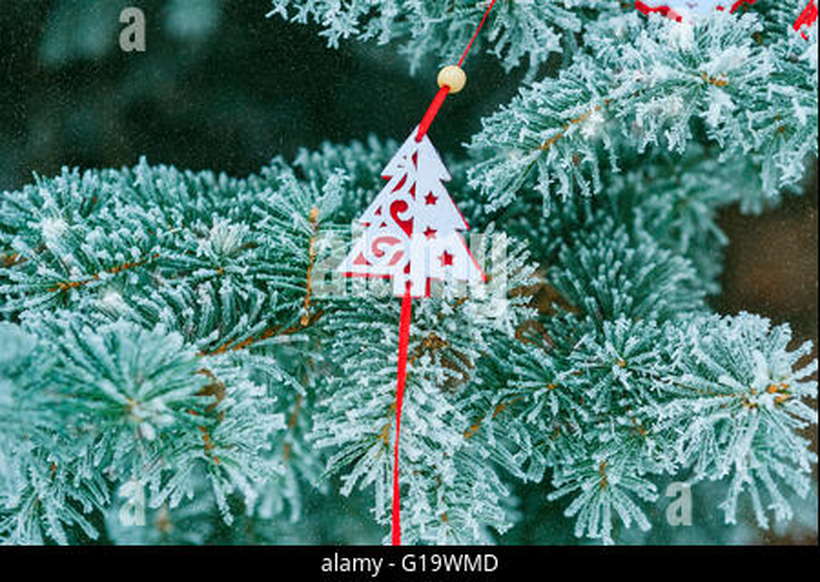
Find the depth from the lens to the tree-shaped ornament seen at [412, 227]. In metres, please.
0.307 m from the camera.
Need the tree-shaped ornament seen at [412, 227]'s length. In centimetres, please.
It's about 5.7 cm long.
